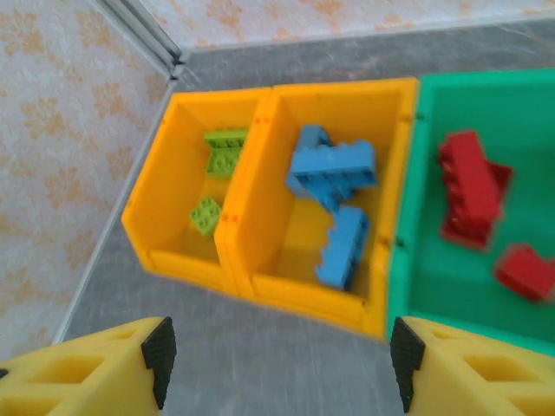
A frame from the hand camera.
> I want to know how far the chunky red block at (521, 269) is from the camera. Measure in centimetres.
21.1 cm.
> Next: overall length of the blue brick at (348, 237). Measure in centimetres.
6.4 cm.
